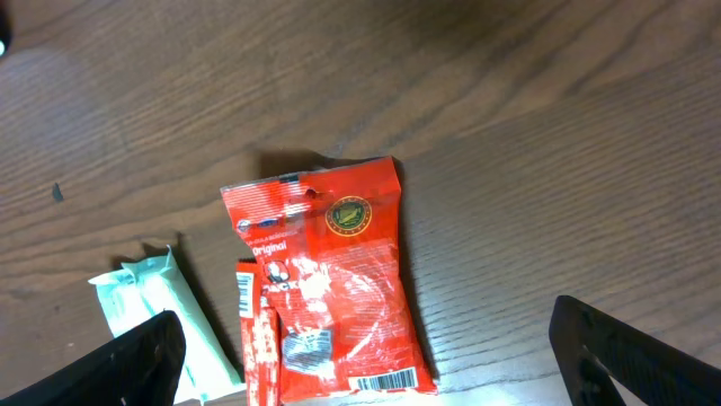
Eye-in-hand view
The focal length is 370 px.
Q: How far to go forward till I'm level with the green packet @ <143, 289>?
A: 148 mm.
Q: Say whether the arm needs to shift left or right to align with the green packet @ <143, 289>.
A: Left, no doubt.
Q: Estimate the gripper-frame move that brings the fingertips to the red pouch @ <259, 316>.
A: The fingertips will meet the red pouch @ <259, 316> after a gripper-frame move of 73 mm to the left, 118 mm down and 138 mm forward.
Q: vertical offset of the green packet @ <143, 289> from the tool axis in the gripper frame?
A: The up/down move of the end effector in its own frame that lines it up with the green packet @ <143, 289> is 102 mm down.
